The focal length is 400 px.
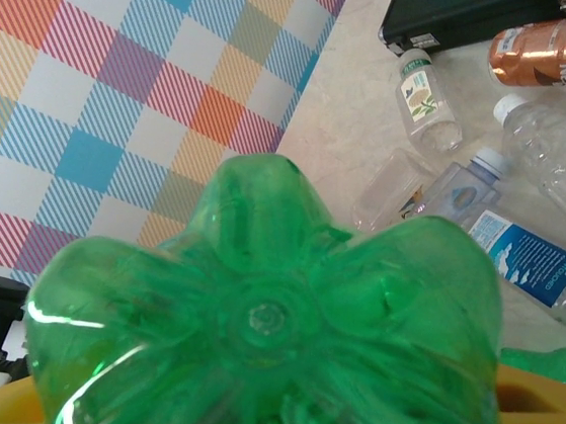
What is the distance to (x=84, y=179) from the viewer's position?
66.8 centimetres

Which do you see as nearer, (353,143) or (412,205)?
(412,205)

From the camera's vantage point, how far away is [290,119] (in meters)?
0.85

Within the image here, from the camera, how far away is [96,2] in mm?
616

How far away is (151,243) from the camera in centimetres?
75.5

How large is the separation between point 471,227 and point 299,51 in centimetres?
59.0

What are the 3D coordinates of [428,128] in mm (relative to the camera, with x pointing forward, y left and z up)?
(431, -155, 90)

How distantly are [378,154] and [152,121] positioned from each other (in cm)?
40.2

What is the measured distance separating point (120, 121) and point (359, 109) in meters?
0.40

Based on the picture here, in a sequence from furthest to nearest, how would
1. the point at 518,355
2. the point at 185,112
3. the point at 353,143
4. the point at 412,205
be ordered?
the point at 185,112
the point at 353,143
the point at 412,205
the point at 518,355

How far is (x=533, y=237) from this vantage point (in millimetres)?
316

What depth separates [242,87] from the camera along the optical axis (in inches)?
30.53

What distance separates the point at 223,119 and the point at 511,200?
0.54m

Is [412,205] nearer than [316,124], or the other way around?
[412,205]

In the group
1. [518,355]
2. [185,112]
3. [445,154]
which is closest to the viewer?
[518,355]

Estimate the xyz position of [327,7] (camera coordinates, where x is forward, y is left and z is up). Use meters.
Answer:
(0.831, -0.092, 0.425)

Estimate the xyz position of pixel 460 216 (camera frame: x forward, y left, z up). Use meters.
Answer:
(0.382, -0.167, -0.004)

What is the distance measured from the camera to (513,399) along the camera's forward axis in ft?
0.23

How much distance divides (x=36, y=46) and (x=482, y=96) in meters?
0.63

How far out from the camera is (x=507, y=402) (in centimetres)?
7.1

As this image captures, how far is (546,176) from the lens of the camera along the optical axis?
12.75 inches

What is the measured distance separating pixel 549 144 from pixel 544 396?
328mm

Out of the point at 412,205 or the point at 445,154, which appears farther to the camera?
the point at 445,154
